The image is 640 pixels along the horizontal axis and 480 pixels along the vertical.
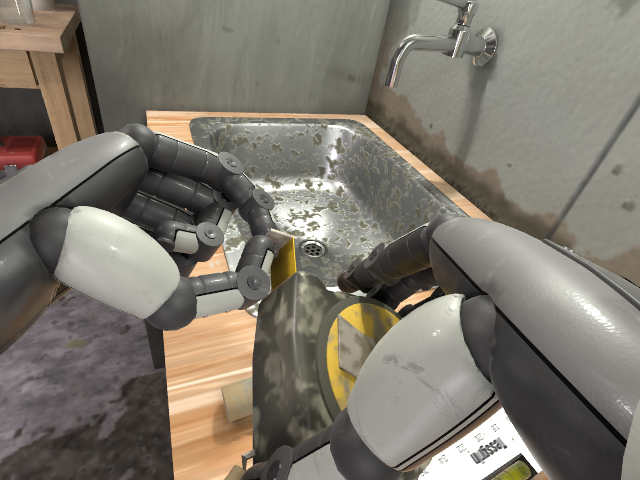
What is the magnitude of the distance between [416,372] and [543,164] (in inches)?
21.92

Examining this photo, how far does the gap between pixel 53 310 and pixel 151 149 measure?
1601 millimetres

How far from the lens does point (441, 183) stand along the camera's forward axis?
698 millimetres

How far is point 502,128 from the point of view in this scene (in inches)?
22.76

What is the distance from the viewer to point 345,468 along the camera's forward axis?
0.08 metres

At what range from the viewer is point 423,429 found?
0.238 feet

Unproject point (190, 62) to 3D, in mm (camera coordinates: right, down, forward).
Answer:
(-258, -354, 733)

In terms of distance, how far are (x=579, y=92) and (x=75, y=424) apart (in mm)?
1435

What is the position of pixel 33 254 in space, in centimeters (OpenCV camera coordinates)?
(-7.6, 0.4, 9.8)

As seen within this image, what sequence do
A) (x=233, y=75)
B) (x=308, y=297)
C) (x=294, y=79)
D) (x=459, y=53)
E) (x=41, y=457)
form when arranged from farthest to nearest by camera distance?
(x=41, y=457), (x=294, y=79), (x=233, y=75), (x=459, y=53), (x=308, y=297)

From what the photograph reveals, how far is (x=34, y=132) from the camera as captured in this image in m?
1.84

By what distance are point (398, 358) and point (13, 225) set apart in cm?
10.3

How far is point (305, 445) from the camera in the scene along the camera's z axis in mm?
95

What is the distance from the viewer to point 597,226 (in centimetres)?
46.6

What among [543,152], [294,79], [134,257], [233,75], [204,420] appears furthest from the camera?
[294,79]

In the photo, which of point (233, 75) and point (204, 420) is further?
point (233, 75)

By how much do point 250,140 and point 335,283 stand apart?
14.74 inches

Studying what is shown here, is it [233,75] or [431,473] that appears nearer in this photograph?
[431,473]

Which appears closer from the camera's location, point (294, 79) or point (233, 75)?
point (233, 75)

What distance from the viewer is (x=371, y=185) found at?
2.689 ft

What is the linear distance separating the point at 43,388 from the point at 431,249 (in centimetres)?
147.1

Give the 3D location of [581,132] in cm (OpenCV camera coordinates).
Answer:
(33.5, -13.8, 47.1)

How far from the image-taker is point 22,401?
112.4 centimetres
